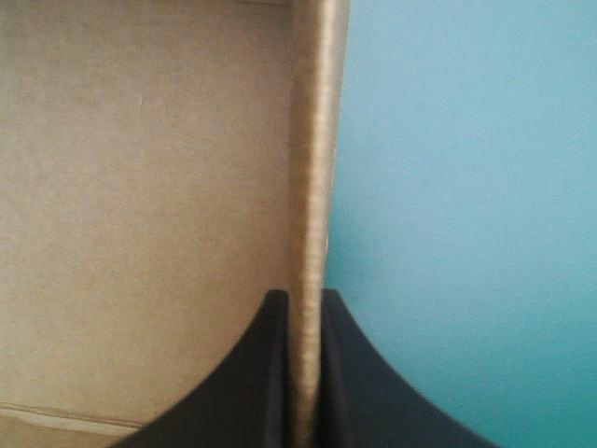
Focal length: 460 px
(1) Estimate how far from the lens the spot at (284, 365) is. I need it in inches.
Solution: 3.6 inches
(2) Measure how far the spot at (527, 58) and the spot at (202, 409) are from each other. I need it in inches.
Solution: 7.8 inches
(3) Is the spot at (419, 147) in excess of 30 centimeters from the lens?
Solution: no
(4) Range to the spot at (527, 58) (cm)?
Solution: 20.1 centimeters
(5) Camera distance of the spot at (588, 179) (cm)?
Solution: 20.3 centimeters
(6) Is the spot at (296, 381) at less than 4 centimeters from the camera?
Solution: no
